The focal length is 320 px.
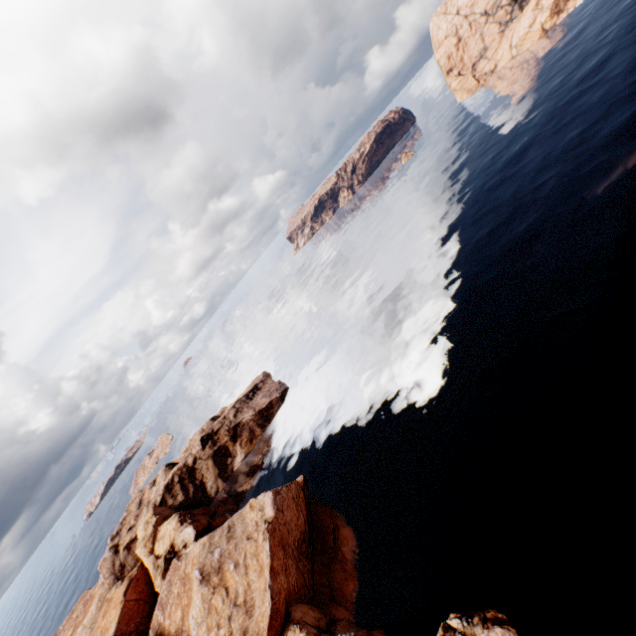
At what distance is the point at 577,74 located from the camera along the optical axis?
206ft

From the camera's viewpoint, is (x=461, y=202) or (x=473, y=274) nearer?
(x=473, y=274)

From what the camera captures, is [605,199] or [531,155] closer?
[605,199]

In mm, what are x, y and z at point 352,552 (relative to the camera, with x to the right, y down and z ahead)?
(3699, 25252, 34312)

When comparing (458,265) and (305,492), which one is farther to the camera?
(458,265)

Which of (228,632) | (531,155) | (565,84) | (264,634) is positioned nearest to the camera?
(264,634)

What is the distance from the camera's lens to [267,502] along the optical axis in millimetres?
38719

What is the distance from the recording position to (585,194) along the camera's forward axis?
40.9 metres

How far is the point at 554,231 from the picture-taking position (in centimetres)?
4116

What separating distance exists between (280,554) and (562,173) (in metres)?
63.1

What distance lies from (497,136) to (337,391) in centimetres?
6935

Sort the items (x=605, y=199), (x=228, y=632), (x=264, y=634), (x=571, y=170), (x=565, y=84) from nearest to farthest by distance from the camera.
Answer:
(x=264, y=634) < (x=228, y=632) < (x=605, y=199) < (x=571, y=170) < (x=565, y=84)

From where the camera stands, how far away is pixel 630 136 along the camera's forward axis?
41188 mm

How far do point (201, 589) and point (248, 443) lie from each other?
31.6 meters

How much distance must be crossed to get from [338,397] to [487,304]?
28.4 meters

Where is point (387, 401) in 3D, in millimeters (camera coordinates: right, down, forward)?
(9855, 11982, 45375)

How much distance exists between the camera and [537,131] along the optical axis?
61.0 m

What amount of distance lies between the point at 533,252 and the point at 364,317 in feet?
109

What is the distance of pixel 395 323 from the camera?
57062 mm

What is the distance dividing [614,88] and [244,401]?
3594 inches

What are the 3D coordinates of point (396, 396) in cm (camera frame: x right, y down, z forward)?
(1096, 1096, 4469)

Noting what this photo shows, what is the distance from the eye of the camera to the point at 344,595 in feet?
105

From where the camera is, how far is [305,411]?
62.1 metres
